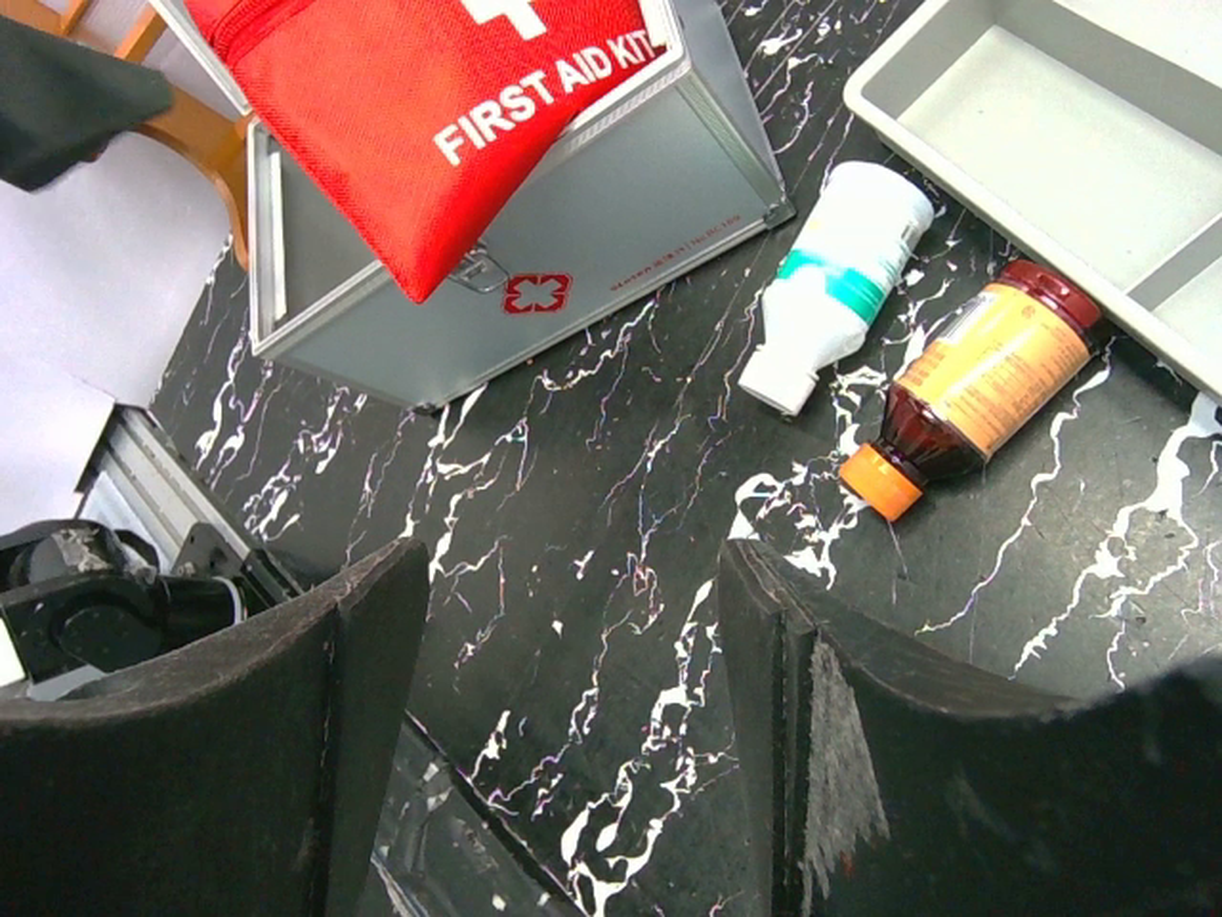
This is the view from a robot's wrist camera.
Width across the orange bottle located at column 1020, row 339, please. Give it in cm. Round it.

4 centimetres

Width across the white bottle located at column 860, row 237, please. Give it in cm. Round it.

4 centimetres

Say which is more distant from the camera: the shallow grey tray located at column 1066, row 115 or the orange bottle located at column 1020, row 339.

The shallow grey tray

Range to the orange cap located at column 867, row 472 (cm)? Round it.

28 centimetres

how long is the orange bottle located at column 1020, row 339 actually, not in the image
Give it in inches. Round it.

4 inches

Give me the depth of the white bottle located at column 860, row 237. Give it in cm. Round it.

29 centimetres

